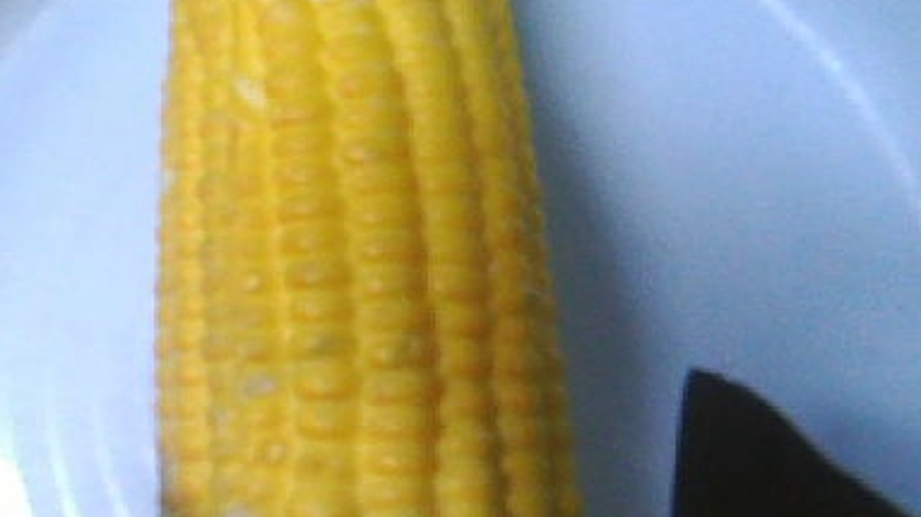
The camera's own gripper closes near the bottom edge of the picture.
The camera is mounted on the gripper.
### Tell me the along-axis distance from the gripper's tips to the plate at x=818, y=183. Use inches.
Approximately 2.4 in.

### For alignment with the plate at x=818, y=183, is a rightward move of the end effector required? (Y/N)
Y

